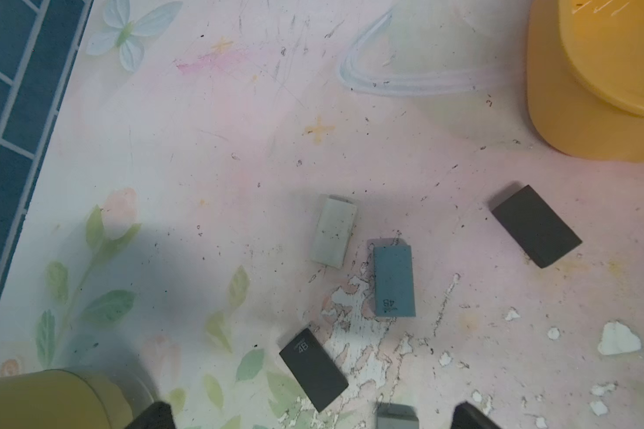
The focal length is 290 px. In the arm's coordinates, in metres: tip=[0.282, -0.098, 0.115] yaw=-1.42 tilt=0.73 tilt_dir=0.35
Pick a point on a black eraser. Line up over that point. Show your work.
Black eraser: pixel (535, 231)
Where the gripper would land: (345, 352)
Error right in the image ≈ 0.122 m
Error up in the image ≈ 0.069 m
Image right, in the arm's axes = (cos(yaw), sin(yaw)) = (cos(-1.42), sin(-1.42)) = (0.150, -0.989)
Image up, in the arm's axes = (-sin(yaw), cos(yaw)) = (0.989, 0.150)
Move = error right × image right + error up × image up = 0.122 × (0.150, -0.989) + 0.069 × (0.989, 0.150) = (0.087, -0.110) m
New position = tip + move = (0.282, -0.098) + (0.087, -0.110) = (0.369, -0.208) m
Length of the move = √(0.087² + (-0.110)²) = 0.140 m
Lined up already (within 0.02 m)? 0.140 ≥ 0.02, so no
